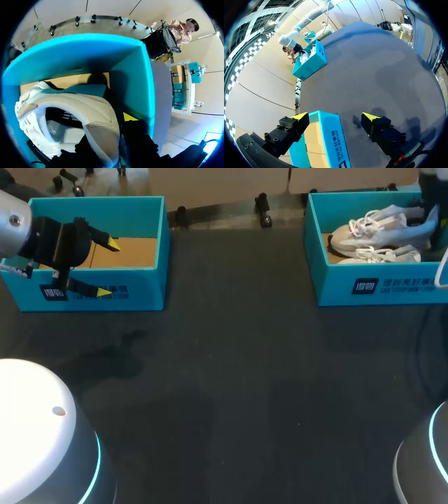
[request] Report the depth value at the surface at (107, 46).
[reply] Approximately 64 mm
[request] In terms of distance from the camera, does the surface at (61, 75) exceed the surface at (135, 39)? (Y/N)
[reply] N
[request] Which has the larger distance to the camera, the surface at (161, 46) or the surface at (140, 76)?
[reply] The surface at (161, 46)
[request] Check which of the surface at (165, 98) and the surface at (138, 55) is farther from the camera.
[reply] The surface at (165, 98)
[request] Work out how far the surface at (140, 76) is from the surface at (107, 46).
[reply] Approximately 44 mm
